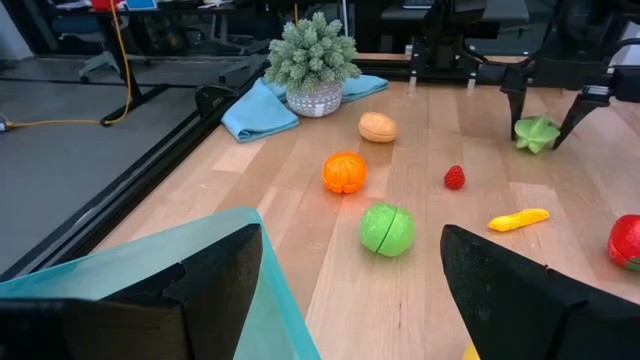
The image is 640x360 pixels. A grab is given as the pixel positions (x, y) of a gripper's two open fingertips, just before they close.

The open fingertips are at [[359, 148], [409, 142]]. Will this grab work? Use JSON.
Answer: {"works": false, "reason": "misses"}

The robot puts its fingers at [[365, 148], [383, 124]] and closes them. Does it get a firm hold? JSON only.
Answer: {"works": true}

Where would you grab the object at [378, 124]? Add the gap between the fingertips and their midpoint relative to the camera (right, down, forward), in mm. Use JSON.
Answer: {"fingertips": [[353, 138], [399, 130]], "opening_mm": 71, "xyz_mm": [77, -70, 467]}

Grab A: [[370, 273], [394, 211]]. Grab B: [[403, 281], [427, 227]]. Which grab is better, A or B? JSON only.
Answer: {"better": "A", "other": "slips"}

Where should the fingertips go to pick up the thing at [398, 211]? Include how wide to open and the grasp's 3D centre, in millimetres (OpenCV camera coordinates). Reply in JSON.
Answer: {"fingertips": [[351, 229], [422, 245]], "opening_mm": 68, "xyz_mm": [60, 52, 310]}

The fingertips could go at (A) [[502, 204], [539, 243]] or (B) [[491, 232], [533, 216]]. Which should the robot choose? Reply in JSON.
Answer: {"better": "A", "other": "finger_hits_object"}

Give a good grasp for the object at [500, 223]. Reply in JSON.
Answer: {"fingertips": [[506, 212], [531, 234]]}

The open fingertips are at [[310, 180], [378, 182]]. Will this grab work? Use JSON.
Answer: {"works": true}

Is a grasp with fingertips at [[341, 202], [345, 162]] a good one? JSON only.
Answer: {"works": true}

